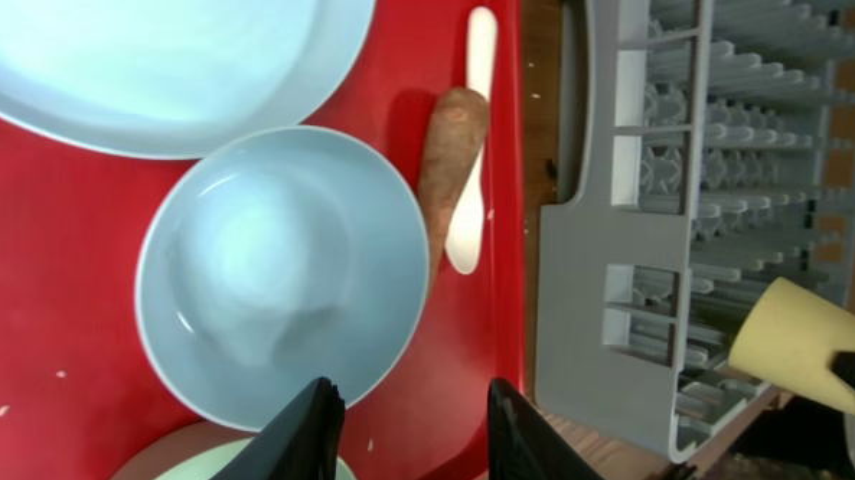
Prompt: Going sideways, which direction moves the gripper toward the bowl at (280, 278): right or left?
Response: Left

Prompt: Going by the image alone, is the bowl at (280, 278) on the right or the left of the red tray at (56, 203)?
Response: Right

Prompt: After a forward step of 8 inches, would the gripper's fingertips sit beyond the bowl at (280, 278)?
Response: Yes

